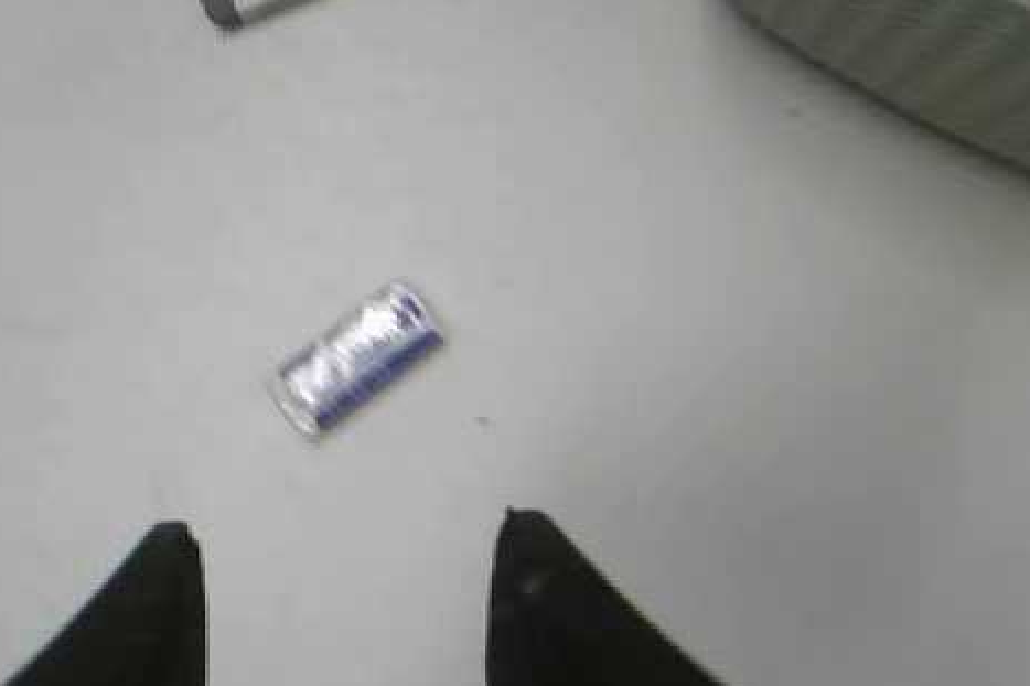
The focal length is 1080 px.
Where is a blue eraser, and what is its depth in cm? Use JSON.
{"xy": [356, 356], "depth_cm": 30.7}
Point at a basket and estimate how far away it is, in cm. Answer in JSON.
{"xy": [885, 1], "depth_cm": 23.3}
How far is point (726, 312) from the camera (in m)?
0.301
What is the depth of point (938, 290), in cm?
29.8
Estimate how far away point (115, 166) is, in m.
0.316
